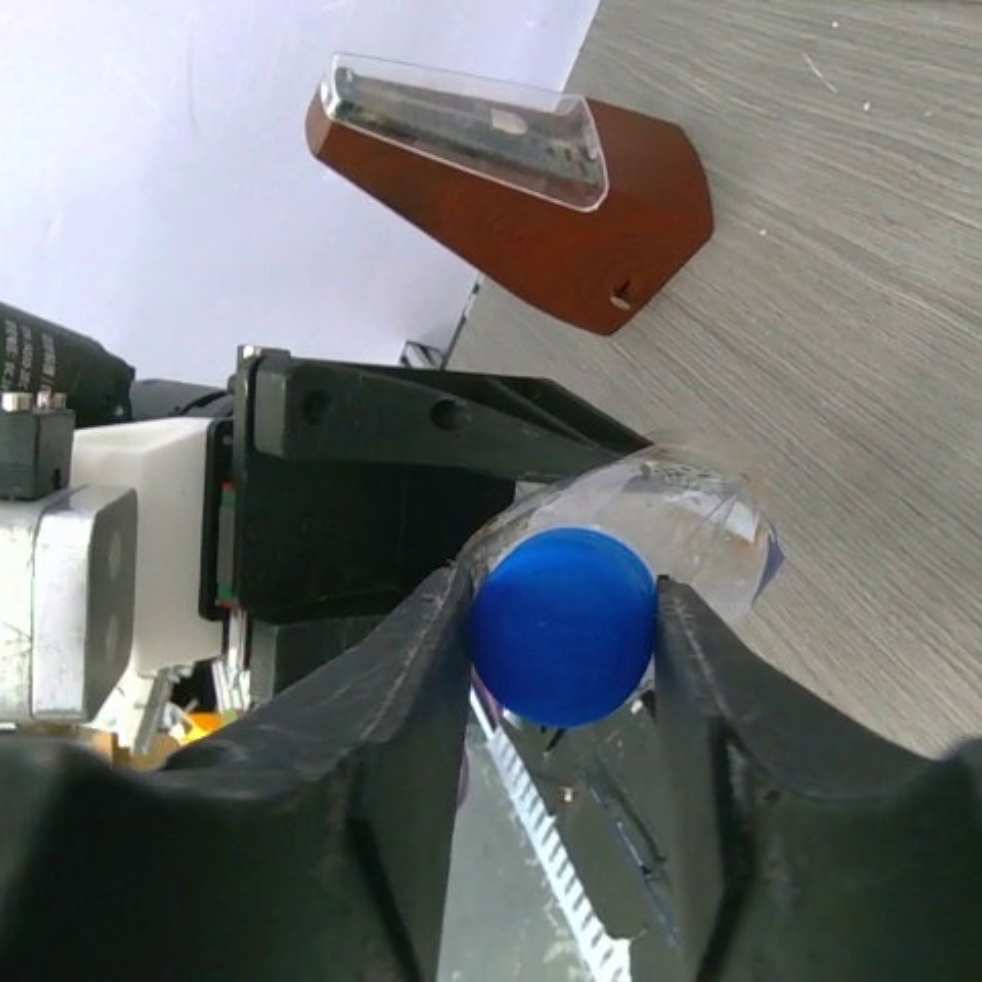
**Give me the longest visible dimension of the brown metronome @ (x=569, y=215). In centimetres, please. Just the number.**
20.1

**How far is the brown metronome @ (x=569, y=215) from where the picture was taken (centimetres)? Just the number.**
44.9

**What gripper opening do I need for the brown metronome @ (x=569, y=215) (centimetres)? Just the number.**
10.0

